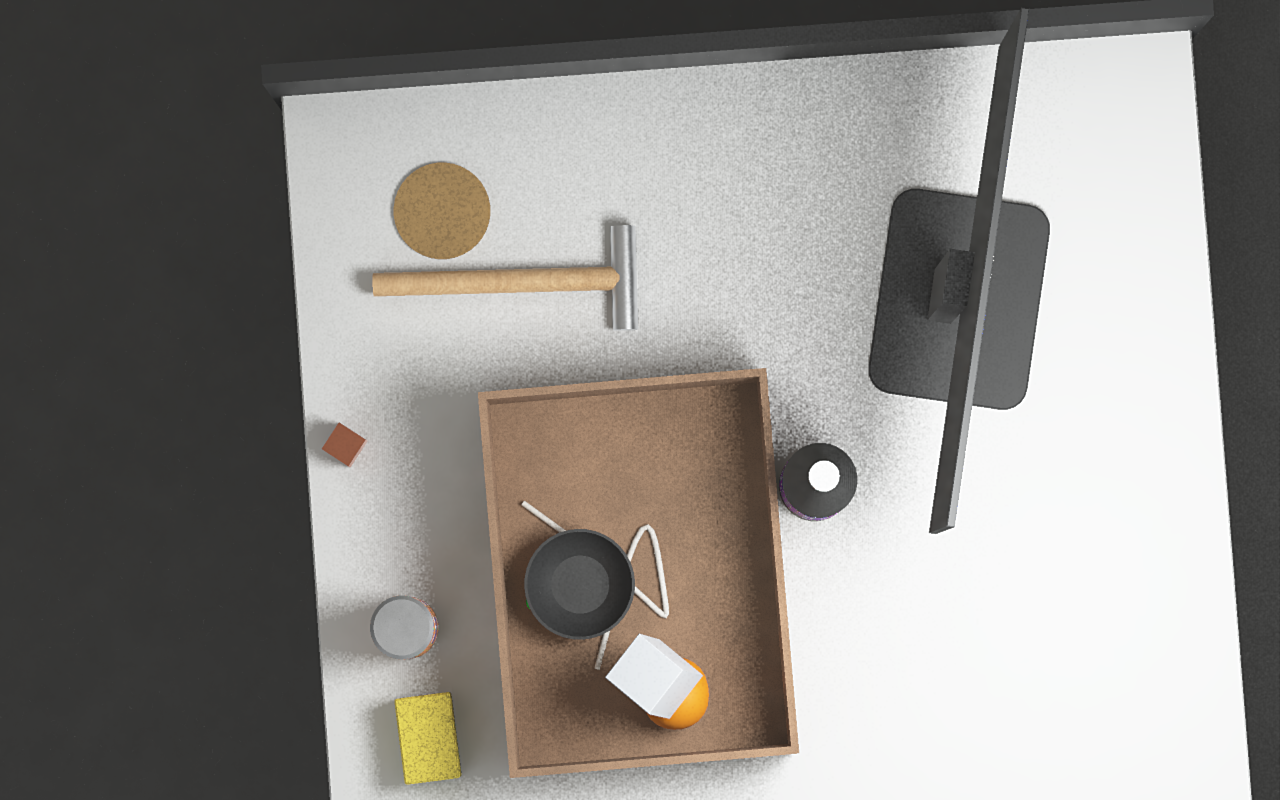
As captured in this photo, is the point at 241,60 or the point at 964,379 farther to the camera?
the point at 241,60

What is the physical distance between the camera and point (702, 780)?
509.5cm

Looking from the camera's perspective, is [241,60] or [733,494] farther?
[241,60]

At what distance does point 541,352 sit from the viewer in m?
5.118

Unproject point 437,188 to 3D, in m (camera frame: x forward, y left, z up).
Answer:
(5.123, 0.215, 0.225)

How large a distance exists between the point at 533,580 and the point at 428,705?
0.562 feet

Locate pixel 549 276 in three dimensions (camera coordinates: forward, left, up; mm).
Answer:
(5096, 96, 131)

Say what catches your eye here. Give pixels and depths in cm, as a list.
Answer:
- cube (344, 444): 508.0 cm
- bottle (818, 482): 480.9 cm

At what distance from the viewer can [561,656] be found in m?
5.099

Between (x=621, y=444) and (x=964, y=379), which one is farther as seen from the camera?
(x=621, y=444)

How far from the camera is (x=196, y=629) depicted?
5.798 metres

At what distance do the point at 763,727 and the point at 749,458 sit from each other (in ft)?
0.934

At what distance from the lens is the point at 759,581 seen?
5.102 metres

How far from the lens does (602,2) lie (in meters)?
5.833

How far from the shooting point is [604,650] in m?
5.095

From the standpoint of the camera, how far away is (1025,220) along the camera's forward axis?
16.774 feet

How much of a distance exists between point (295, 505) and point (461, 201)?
0.794m

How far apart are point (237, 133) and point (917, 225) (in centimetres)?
106.7
